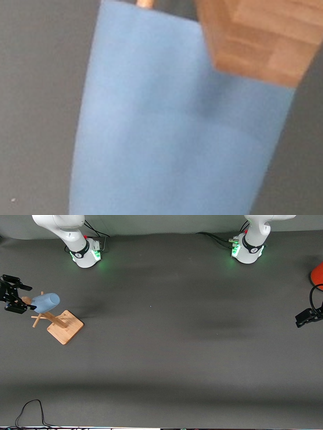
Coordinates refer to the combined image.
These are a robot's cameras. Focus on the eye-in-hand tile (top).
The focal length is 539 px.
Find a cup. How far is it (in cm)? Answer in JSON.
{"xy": [174, 148], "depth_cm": 18.0}
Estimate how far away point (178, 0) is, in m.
0.505
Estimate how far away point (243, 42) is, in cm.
14.8
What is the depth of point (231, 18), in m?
0.146
